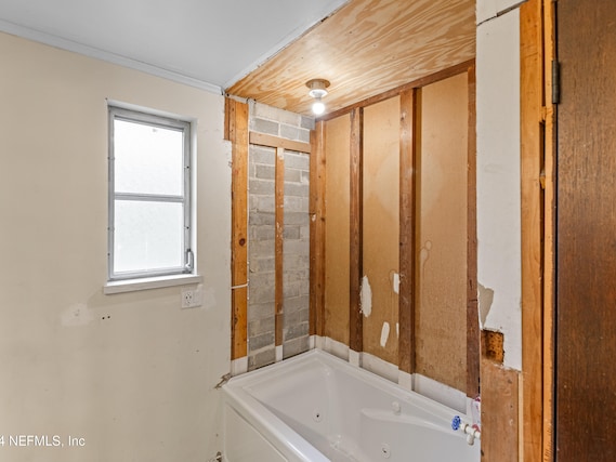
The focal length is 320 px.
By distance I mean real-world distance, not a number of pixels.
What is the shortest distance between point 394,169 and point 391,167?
0.10 ft

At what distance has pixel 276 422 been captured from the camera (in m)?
1.66

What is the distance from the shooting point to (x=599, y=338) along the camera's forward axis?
25.0 inches

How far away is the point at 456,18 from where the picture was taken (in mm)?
1308

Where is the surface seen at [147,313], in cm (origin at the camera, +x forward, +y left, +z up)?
(180, 89, -46)

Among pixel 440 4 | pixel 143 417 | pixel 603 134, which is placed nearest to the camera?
pixel 603 134

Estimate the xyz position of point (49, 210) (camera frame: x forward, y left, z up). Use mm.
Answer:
(1523, 1211, 97)

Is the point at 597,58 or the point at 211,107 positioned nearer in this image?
the point at 597,58

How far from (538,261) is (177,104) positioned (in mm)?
1908

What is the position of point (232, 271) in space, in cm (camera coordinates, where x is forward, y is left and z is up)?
(211, 49, -26)

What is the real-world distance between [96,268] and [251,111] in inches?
52.6

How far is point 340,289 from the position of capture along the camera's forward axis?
8.03 feet

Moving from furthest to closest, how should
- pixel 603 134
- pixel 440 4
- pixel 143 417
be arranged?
1. pixel 143 417
2. pixel 440 4
3. pixel 603 134

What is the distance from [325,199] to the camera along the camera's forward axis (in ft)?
8.40

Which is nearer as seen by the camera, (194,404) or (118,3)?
(118,3)

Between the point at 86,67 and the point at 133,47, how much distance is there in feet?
0.85

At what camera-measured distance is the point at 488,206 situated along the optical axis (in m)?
0.79

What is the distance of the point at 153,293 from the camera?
1812 millimetres

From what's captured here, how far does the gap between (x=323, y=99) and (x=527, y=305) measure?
1.86 metres

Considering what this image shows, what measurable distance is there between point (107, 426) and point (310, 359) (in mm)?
1299

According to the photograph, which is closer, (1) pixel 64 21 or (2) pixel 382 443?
(1) pixel 64 21

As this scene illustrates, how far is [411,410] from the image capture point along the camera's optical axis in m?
1.84

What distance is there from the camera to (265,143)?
227 centimetres
